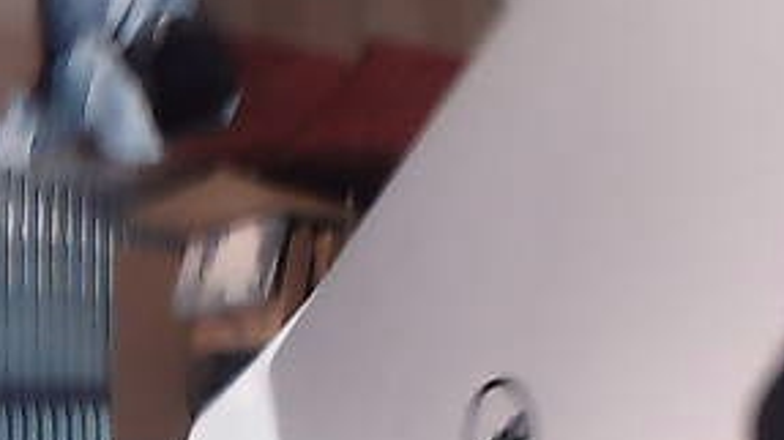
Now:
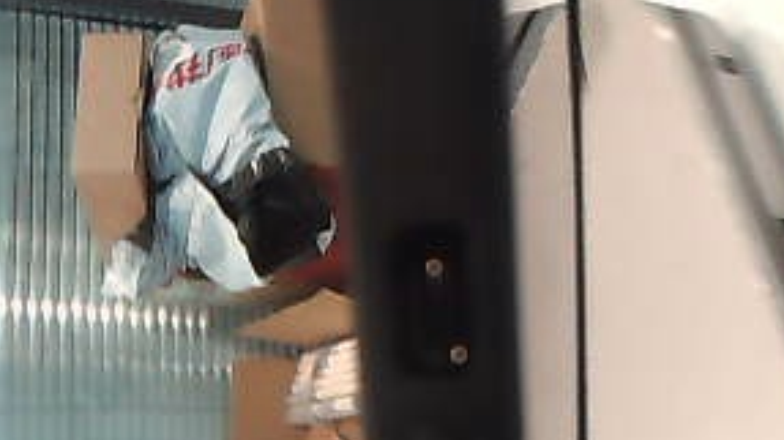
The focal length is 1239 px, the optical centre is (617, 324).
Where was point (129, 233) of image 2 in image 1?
[24, 99]
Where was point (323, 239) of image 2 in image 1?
[228, 111]
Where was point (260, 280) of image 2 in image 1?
[159, 153]
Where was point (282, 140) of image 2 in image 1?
[191, 4]
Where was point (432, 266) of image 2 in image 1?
moved
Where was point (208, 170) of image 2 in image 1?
[110, 33]
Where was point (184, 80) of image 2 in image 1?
out of view
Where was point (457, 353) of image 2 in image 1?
moved
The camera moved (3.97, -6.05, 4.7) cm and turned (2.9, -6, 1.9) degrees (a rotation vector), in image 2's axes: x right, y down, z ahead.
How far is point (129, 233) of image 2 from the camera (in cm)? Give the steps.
Match in image 1: (24, 99)
Lens distortion: small
Without the rotation = (24, 99) rotated by (-2.9, 6, -1.9) degrees = (174, 188)
Disparity in x = 174 - 129 = 45 px
Pixels from centre = 174 - 617 = -443 px
Depth = (focal length × move right - pixels from centre × move ahead) / disparity = (1239 × 3.97 - (-443) × 4.7) / 45 = (4918.83 - (-2082.1)) / 45 = 7000.93 / 45 = 155.6 cm
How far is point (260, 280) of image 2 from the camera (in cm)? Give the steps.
Match in image 1: (159, 153)
Lens distortion: small
Without the rotation = (159, 153) rotated by (-2.9, 6, -1.9) degrees = (299, 234)
Disparity in y = 234 - 280 = -46 px
Pixels from centre = 234 - 324 = -90 px
Depth = (focal length × move down - pixels from centre × move ahead) / disparity = (1239 × (-6.05) - (-90) × 4.7) / (-46) = (-7495.95 - (-423)) / (-46) = -7072.95 / (-46) = 153.8 cm
